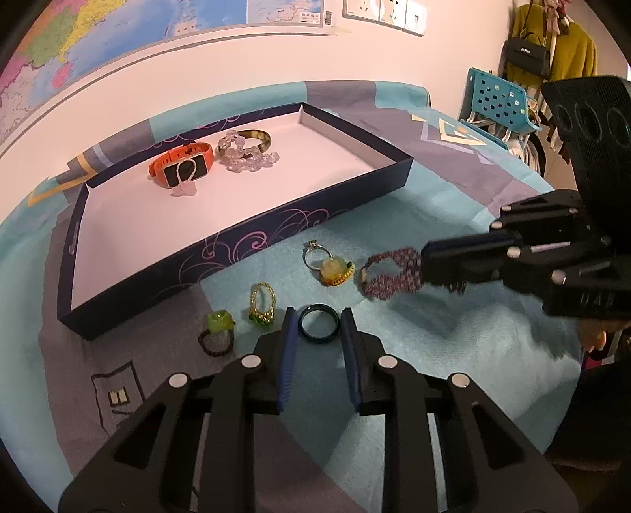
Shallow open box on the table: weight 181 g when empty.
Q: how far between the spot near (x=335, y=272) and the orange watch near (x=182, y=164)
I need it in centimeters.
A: 16.9 cm
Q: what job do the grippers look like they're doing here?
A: They seem to be picking up rings and bracelets from the table, probably to sort them into the open box.
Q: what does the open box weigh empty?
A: The open box weighs 181 g when empty.
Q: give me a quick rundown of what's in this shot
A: Black grippers are over a blue and grey cloth scattered with rings and a beaded bracelet, next to a shallow open box holding an orange watch and other jewellery, with a map on the wall behind.
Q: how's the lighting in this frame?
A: It's bright enough to see the table clearly, with the grippers showing up much darker than the scene.
